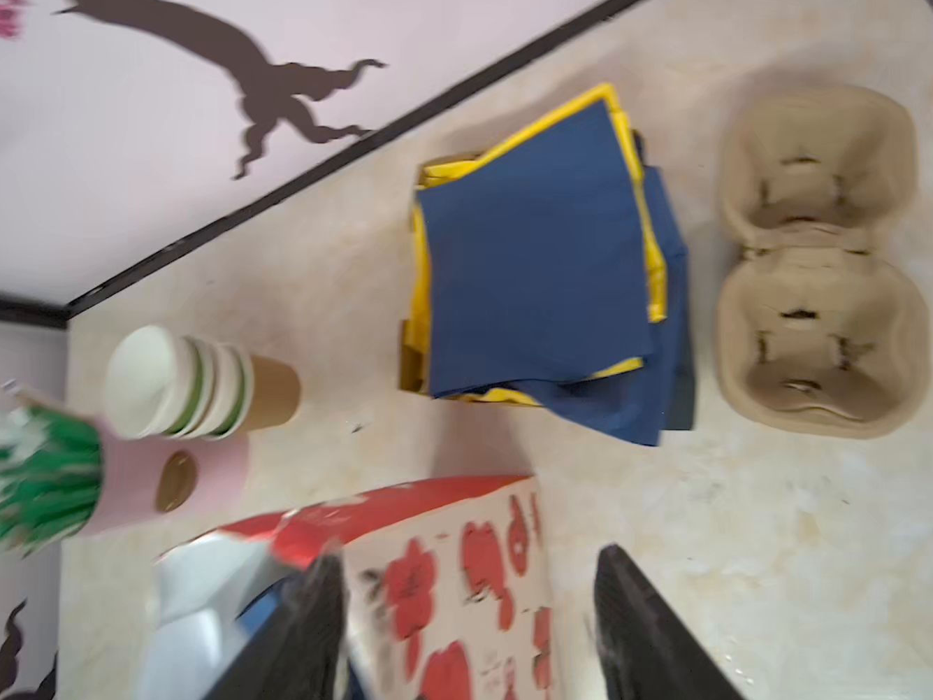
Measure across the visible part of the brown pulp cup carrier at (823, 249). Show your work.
Real size ≈ 21.5 cm
Edges: (823, 88), (823, 433)
Apparent size = 433 - 88 = 345 px
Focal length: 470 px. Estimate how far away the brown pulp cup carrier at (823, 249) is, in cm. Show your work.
Distance = focal length × real size / apparent size = 470 × 21.5 / 345 = 29.3 cm
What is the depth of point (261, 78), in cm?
50.7
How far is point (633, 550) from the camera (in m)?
0.37
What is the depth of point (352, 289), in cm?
53.6
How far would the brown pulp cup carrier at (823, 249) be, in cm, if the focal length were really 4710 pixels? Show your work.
Distance = focal length × real size / apparent size = 4710 × 21.5 / 345 = 293.5 cm
